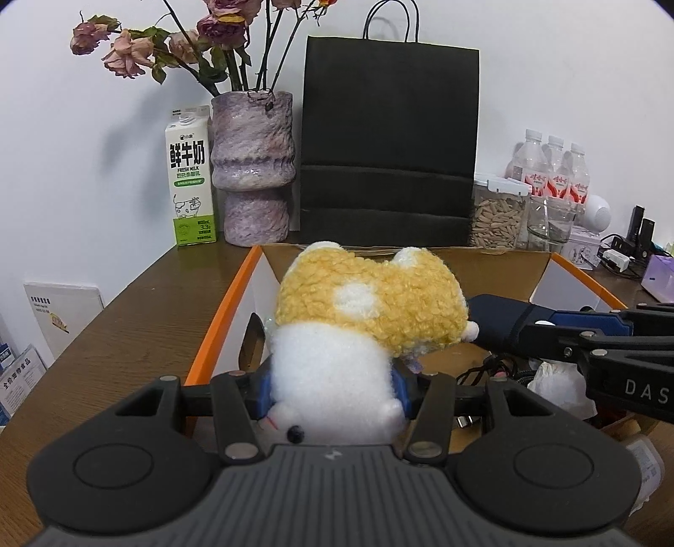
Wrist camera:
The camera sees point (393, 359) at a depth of 131 millimeters.
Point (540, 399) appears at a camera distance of 75 millimeters.
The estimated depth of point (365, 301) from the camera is 134 millimeters.
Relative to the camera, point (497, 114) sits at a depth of 471 millimeters.
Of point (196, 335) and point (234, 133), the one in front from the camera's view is point (196, 335).
